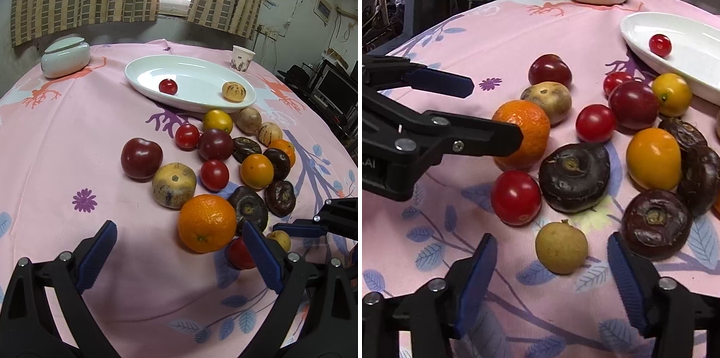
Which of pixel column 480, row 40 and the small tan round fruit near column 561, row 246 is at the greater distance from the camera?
Pixel column 480, row 40.
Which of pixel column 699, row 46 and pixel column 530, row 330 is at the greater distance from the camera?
Pixel column 699, row 46.
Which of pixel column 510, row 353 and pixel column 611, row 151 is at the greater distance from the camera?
Pixel column 611, row 151.
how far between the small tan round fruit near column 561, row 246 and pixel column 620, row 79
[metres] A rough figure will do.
About 0.16 metres.
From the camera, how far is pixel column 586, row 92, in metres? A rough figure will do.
About 0.22 metres.
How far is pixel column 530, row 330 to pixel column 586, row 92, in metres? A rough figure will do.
About 0.20 metres.
